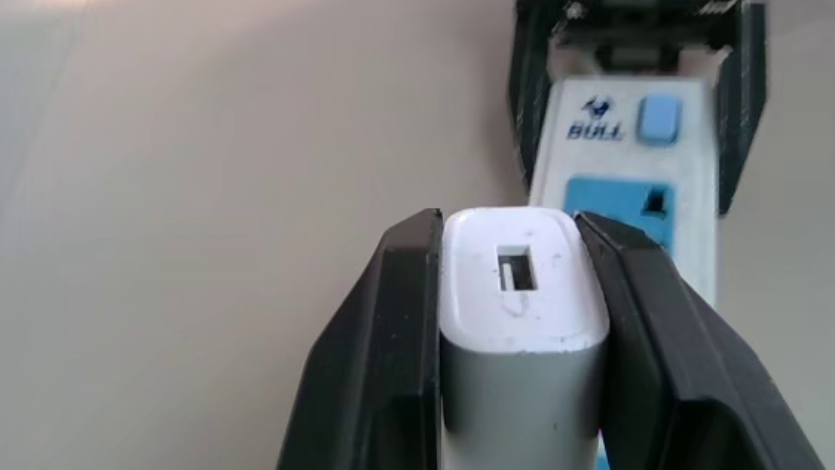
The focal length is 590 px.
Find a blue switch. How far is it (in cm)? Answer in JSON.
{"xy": [660, 116], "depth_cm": 17.9}
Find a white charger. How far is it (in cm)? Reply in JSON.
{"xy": [525, 317], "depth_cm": 7.4}
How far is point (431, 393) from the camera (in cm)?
6.0
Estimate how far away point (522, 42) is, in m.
0.216
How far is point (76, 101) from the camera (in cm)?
28.8
